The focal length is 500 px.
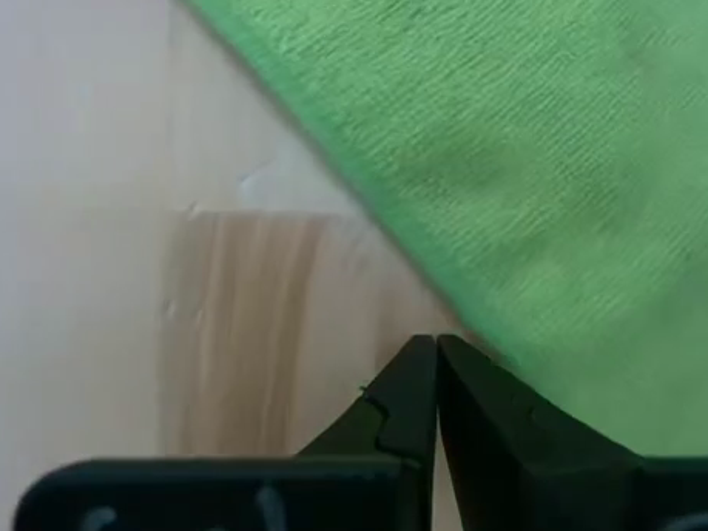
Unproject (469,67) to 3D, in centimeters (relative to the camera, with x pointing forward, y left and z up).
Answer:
(10.4, -2.5, 4.2)

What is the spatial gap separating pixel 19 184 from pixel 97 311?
0.026 meters

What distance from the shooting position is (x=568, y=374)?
106 millimetres

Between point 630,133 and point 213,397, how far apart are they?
0.106 metres

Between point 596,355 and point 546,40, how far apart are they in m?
0.071

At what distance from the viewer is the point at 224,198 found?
0.320 ft

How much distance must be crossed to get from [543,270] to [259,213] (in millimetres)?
61

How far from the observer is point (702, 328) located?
0.112 metres

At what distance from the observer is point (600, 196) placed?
109 millimetres

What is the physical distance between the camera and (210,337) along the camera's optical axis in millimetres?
95

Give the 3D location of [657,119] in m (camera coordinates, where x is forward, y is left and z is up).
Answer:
(0.111, -0.071, 0.034)

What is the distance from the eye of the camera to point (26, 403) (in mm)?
92

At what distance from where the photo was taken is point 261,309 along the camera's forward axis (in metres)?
0.097

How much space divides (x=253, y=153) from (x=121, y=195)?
0.083 ft

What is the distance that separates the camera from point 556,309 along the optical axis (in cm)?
10.5

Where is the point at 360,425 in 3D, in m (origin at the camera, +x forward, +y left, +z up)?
(0.066, -0.001, -0.021)

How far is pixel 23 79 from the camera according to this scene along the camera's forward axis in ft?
0.309
